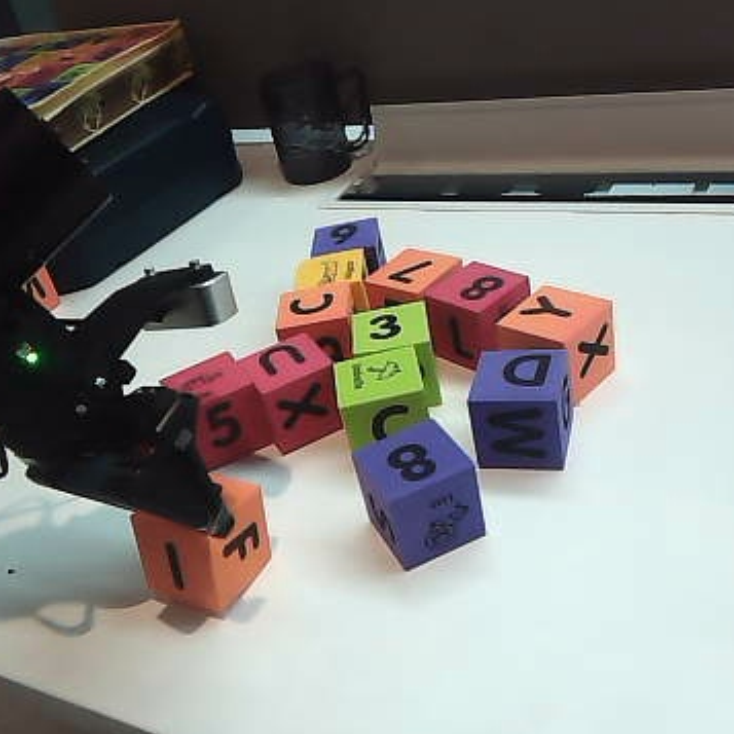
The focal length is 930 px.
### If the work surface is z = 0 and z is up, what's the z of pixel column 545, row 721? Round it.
0 cm

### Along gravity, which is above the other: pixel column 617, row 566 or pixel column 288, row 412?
pixel column 288, row 412

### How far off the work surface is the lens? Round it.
36 cm

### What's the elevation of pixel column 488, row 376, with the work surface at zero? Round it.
5 cm

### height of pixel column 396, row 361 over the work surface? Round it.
5 cm

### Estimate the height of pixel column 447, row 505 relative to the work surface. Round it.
3 cm

